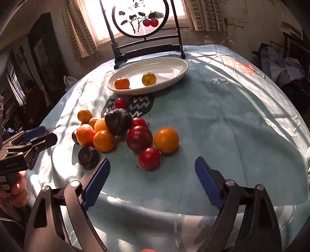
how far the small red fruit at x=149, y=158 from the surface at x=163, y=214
75 mm
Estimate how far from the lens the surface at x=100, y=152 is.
201 mm
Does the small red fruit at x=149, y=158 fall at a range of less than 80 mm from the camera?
Nope
